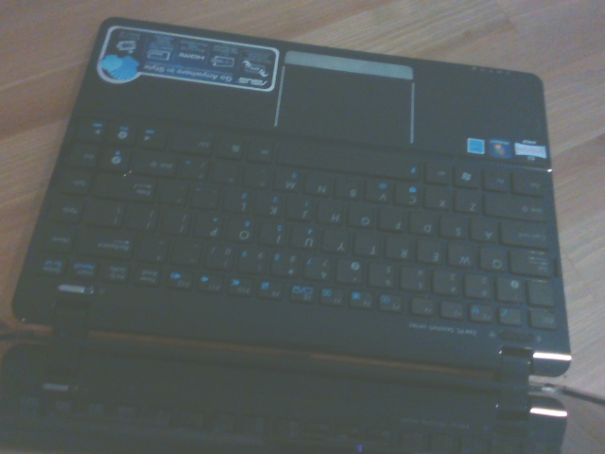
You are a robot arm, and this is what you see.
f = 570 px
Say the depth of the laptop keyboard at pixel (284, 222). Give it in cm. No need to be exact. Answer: Looks like 33 cm.
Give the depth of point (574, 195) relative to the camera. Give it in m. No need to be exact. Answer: Roughly 0.37 m.
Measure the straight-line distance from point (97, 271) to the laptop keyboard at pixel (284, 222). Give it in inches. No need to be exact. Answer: About 4 in, straight-line.
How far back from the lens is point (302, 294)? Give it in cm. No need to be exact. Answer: That's 32 cm.
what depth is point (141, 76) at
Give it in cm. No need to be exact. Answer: 36 cm.
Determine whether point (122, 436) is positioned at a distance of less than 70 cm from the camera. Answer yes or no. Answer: Yes.
